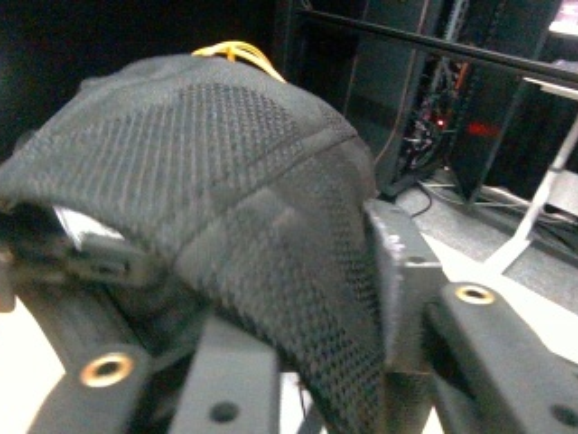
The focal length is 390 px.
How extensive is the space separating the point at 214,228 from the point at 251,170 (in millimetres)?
14

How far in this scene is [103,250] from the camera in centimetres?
17.9

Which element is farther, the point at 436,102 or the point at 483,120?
the point at 436,102

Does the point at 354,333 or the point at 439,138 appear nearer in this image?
the point at 354,333

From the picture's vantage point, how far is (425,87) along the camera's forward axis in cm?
178.9

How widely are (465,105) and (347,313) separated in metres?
2.08

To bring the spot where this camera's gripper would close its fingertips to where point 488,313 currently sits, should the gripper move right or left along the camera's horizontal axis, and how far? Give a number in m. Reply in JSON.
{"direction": "right", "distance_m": 0.023}

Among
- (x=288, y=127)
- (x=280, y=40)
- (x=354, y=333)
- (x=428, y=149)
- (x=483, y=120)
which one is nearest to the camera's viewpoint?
(x=354, y=333)

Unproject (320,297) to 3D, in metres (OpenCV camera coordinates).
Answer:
(0.006, 0.016, 0.077)

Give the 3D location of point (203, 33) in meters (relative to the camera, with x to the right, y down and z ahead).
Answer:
(-0.271, -0.582, 1.248)

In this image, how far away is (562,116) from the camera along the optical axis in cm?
172.1

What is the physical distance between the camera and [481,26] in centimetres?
177.9

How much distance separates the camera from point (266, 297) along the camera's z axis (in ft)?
0.23

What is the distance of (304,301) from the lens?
74 mm

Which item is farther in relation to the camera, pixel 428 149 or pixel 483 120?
pixel 428 149

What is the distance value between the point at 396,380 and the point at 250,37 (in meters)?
1.46

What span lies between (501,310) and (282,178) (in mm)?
47

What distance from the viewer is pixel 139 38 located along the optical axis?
3.683 ft

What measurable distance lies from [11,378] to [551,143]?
2.11m

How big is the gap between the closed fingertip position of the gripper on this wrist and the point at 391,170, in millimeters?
1658

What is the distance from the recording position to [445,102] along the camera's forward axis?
1.92 m

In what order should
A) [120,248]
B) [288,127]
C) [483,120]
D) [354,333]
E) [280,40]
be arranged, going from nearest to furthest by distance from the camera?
[354,333], [288,127], [120,248], [280,40], [483,120]

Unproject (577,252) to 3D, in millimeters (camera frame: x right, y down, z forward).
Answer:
(1262, 154, 1672)

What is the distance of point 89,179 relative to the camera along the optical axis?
73 millimetres

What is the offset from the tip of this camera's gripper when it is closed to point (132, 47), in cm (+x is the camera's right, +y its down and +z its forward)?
(-45.4, -48.8, 100.7)

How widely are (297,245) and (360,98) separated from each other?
1595 millimetres

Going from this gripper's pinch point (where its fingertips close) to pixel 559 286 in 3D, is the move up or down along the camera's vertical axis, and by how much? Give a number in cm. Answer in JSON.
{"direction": "down", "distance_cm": 26.1}
